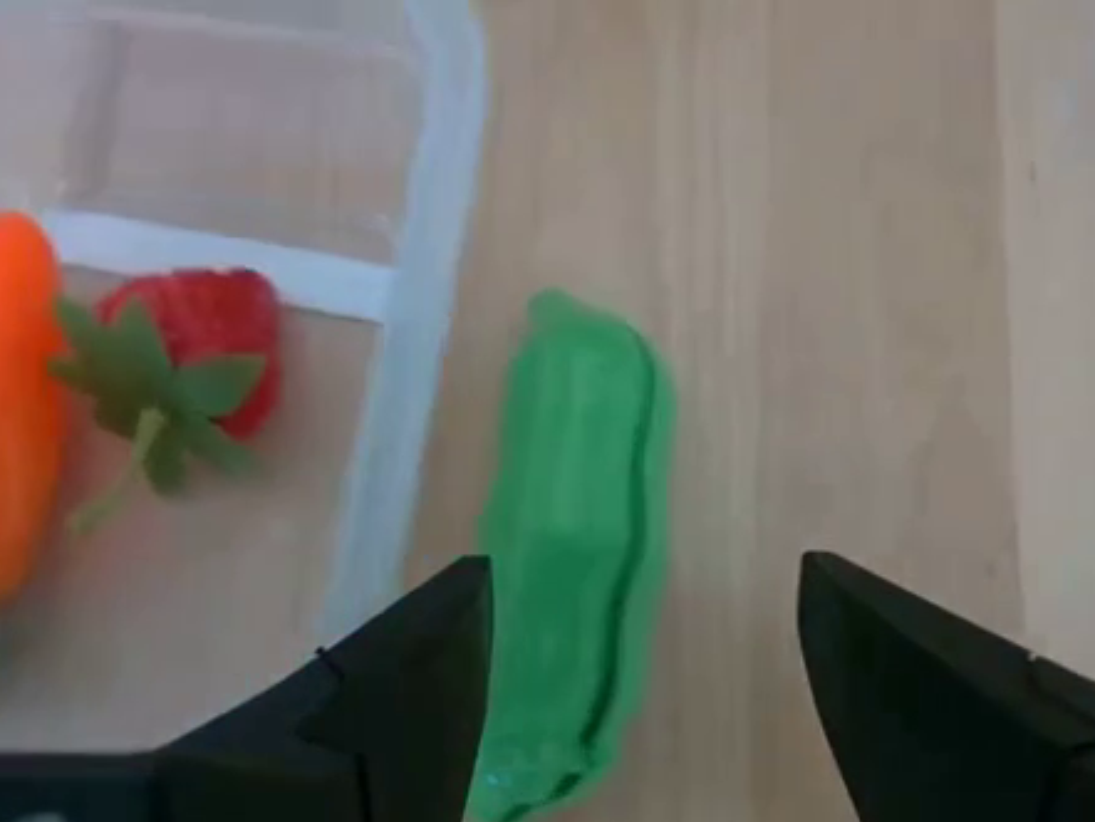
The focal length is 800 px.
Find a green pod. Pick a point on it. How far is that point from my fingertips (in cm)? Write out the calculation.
Where the fingertips would meet: at (644, 584), depth ≈ 10.9 cm
Green pod: at (575, 508), depth ≈ 12.1 cm
Forward = object depth − fingertip depth = 12.1 − 10.9 = 1.2 cm
Right of the fingertips ≈ -0.9 cm
Down from the fingertips ≈ -0.9 cm
Total distance = √(forward² + right² + down²) = √(1.2² + (-0.9)² + (-0.9)²) = 1.7 cm
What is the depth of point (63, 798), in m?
0.04
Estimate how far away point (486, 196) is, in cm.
15.9
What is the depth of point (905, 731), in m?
0.08
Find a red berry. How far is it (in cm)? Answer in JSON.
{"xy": [211, 308], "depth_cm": 13.3}
